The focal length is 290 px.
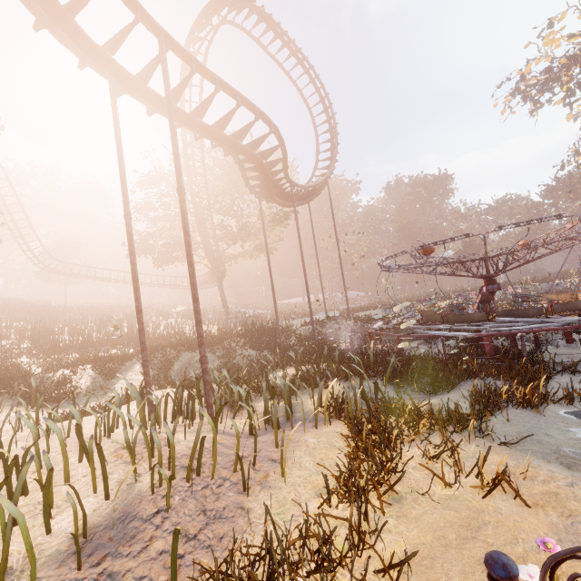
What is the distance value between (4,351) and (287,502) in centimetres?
2003

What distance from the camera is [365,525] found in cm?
335

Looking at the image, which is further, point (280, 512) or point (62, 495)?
point (62, 495)

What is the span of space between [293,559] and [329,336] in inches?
692

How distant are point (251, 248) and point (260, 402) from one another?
2737 centimetres

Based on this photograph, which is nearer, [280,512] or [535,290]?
[280,512]

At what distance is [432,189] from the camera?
210ft

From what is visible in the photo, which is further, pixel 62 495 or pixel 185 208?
pixel 185 208

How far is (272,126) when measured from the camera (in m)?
11.1

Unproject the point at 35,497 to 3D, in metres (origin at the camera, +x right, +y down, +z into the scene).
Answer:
(-3.82, 3.10, 4.36)

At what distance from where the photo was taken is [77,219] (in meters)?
71.3

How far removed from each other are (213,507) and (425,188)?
71912mm

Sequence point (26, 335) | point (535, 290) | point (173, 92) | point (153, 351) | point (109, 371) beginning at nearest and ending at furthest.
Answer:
1. point (173, 92)
2. point (109, 371)
3. point (153, 351)
4. point (26, 335)
5. point (535, 290)

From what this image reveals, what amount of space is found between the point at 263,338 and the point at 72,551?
15.2 metres

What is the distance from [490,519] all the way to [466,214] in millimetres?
67038

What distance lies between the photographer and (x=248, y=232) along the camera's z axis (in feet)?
88.3

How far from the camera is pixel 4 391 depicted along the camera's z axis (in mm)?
10992

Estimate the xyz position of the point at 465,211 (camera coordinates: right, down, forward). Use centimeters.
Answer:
(3944, -1793, 6556)

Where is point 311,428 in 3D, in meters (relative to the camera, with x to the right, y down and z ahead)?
(0.46, 2.98, 6.25)

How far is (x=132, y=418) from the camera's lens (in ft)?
15.2

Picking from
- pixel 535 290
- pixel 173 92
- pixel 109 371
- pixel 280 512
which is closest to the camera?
pixel 280 512

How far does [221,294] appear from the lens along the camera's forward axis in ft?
98.7

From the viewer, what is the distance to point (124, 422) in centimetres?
506
